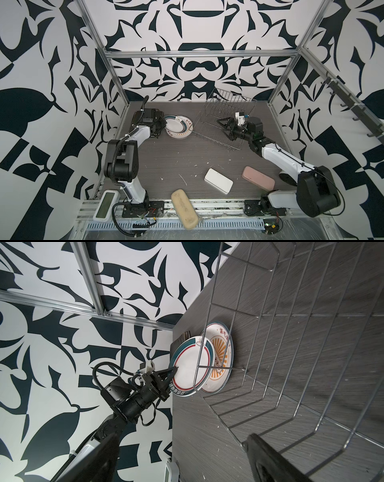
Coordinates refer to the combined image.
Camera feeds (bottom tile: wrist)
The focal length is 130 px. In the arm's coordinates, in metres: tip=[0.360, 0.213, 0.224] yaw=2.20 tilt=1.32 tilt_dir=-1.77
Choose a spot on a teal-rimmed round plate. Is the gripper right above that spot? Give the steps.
Teal-rimmed round plate: at (189, 367)
Going straight down, the gripper lands at: (339, 426)
Gap right in the picture ~ -0.280 m
Gap up in the picture ~ 0.146 m
Picture right, in the arm's axes = (cos(yaw), sin(yaw)) = (cos(2.20), sin(2.20)) = (-0.589, 0.808)
Picture up, in the arm's axes = (-sin(yaw), cos(yaw)) = (-0.808, -0.589)
Move = gap right * picture right + gap up * picture up = -0.280 * (-0.589, 0.808) + 0.146 * (-0.808, -0.589) = (0.047, -0.312) m
New position = tip + move = (0.360, 0.213) + (0.047, -0.312) = (0.407, -0.099) m
Length of the move = sqrt(0.047**2 + (-0.312)**2) = 0.316 m
Lined up (within 0.02 m)? 0.316 >= 0.02, so no
